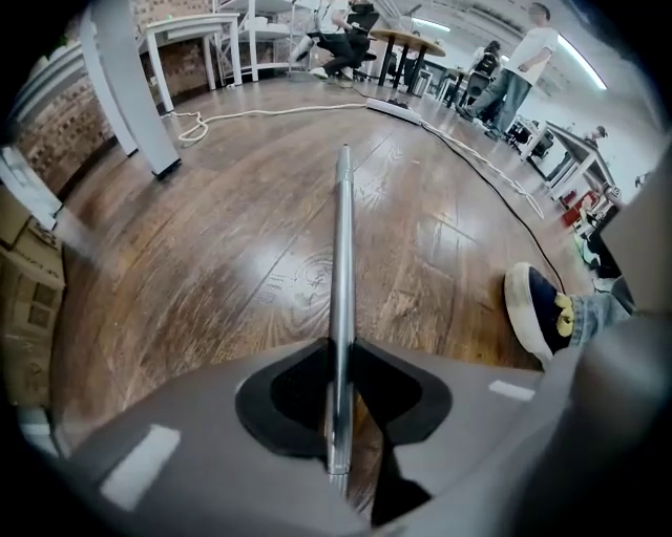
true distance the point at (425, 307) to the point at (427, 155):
33.6 cm.
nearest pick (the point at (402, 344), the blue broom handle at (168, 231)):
Not visible.
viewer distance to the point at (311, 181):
18.4 cm.
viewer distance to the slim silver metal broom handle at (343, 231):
14.4 cm.
